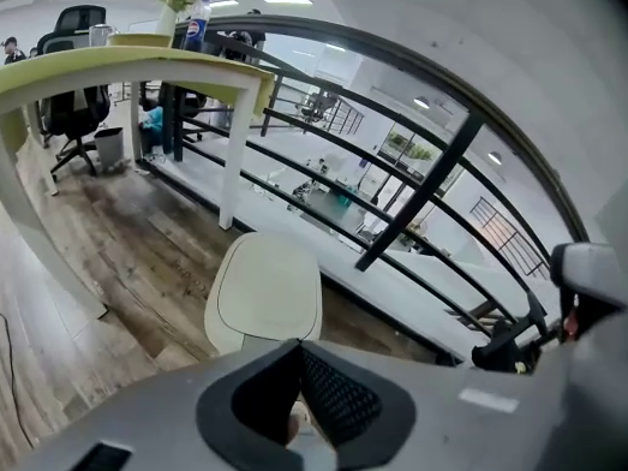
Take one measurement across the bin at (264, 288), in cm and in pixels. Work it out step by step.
True span ≈ 23.0 cm
Edge pixels: (208, 294), (321, 288)
Span in the image = sqrt((321 - 208)^2 + (294 - 288)^2) = 113 px
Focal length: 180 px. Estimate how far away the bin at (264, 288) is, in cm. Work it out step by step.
Depth = focal length * true span / span in the image = 180 * 23.0 / 113 = 36.6 cm
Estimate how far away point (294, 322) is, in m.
0.316
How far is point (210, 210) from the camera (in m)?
1.022
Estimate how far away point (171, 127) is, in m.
1.010
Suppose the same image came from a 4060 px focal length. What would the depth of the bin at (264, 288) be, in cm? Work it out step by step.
Depth = focal length * true span / span in the image = 4060 * 23.0 / 113 = 826.4 cm
